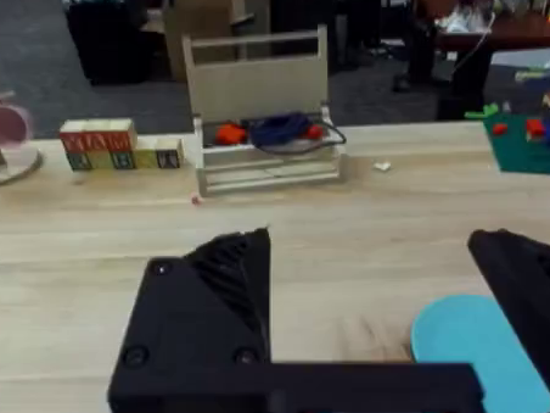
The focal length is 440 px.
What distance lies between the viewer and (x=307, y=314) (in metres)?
0.40

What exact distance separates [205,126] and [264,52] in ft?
8.89

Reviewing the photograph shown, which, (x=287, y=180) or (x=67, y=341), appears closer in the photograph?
(x=67, y=341)

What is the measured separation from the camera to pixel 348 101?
2.77 m

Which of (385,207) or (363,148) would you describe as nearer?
(385,207)

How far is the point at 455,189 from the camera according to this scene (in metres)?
0.54

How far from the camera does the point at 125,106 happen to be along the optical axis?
2.90 meters

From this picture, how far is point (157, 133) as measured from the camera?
2599mm

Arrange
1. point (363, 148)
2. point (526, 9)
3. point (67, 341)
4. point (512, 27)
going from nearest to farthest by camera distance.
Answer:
point (67, 341), point (363, 148), point (512, 27), point (526, 9)

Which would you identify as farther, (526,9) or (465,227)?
(526,9)

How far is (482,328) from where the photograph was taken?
0.38 meters

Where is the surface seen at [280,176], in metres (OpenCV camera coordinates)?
(0.007, -0.038, 0.559)

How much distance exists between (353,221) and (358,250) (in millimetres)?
48

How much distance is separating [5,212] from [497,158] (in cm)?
62.9

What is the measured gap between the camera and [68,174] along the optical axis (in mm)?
600

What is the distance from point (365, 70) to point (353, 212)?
2.89 metres

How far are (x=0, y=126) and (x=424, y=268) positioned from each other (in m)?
0.54

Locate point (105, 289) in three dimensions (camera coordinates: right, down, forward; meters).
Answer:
(-0.167, 0.081, 0.435)

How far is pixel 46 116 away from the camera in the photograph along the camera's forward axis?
9.302 feet

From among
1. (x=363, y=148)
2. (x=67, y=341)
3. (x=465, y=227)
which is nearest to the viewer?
(x=67, y=341)

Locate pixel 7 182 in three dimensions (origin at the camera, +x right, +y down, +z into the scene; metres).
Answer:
(-0.356, -0.032, 0.586)

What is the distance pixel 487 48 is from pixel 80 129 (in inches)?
50.70

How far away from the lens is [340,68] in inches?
126.76
